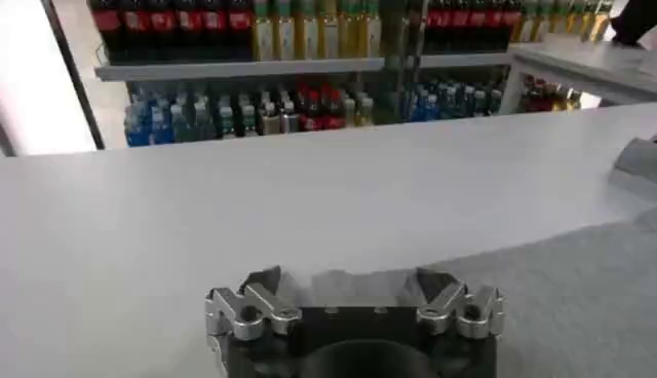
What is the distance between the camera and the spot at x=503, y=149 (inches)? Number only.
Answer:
15.9
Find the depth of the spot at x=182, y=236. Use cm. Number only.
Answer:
25.7
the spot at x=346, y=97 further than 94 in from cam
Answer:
No.
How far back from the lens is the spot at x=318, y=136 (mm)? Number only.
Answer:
422
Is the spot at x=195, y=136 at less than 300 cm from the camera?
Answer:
Yes.
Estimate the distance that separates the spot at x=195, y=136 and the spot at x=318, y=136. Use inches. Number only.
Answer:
33.5
